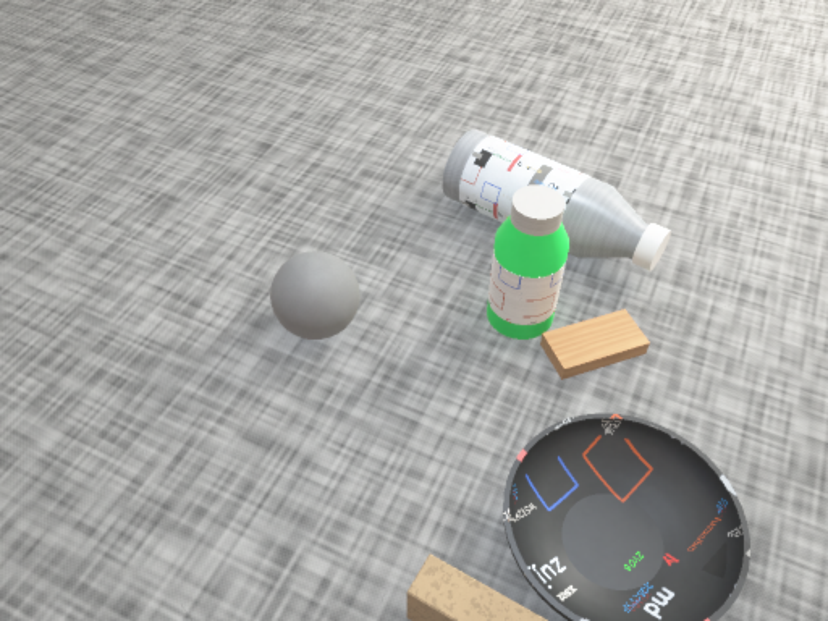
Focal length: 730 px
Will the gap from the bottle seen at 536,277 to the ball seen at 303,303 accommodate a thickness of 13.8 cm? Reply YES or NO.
NO

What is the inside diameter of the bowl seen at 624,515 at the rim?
11.5 cm

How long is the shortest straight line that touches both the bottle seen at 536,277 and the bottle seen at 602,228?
3.2 cm

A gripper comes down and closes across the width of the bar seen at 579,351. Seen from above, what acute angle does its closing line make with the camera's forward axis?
20 deg

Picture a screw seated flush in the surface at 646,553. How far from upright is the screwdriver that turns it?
0 deg

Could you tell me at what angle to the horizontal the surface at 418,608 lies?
89 deg

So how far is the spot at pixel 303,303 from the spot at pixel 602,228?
20.6 cm

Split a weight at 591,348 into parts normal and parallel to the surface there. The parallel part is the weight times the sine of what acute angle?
0 deg

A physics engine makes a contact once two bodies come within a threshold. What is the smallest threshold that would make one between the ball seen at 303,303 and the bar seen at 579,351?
11.9 cm

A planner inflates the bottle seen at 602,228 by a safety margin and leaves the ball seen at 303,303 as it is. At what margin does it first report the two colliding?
11.4 cm

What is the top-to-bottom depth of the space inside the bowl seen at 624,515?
2.9 cm

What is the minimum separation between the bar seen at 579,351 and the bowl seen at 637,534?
4.9 cm

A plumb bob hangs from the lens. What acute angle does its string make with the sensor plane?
49 deg

